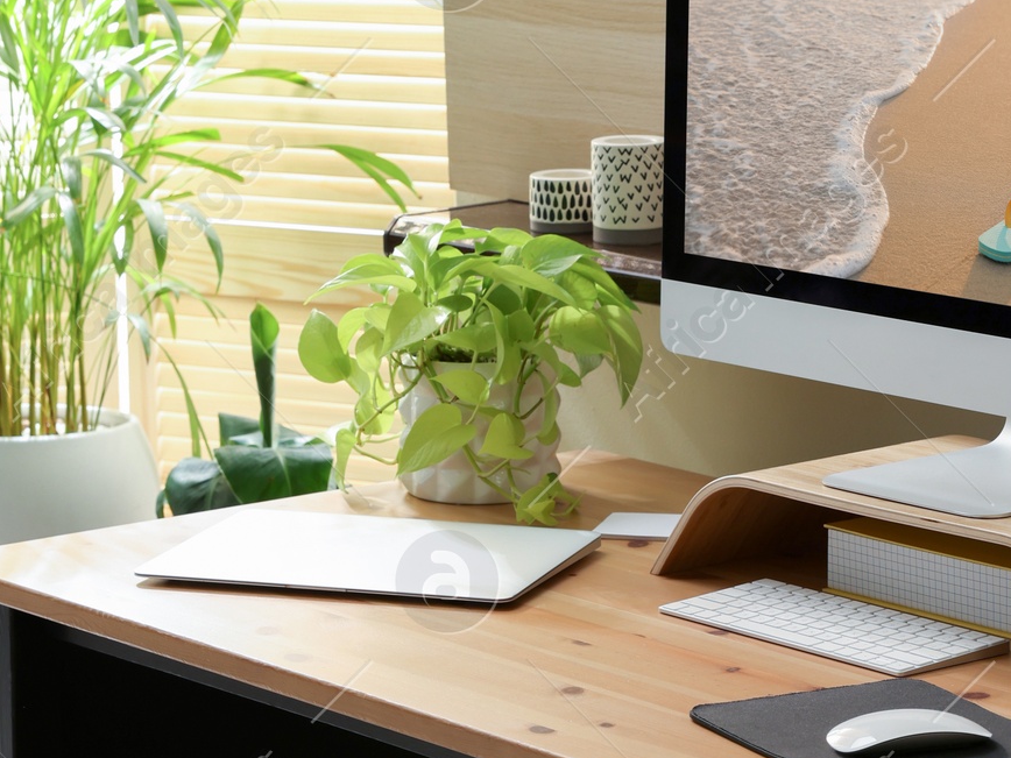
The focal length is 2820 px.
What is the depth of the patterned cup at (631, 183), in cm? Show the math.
Edge pixels: (629, 134), (631, 240)
True span ≈ 10.7 cm
Span in pixels = √((631 - 629)² + (240 - 134)²) = 106 px
Depth = focal length × true span / span in pixels = 2820 × 10.7 / 106 = 284.7 cm
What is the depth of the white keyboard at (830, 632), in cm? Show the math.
Edge pixels: (661, 606), (1002, 649)
True span ≈ 26.5 cm
Span in pixels = √((1002 - 661)² + (649 - 606)²) = 344 px
Depth = focal length × true span / span in pixels = 2820 × 26.5 / 344 = 217.2 cm
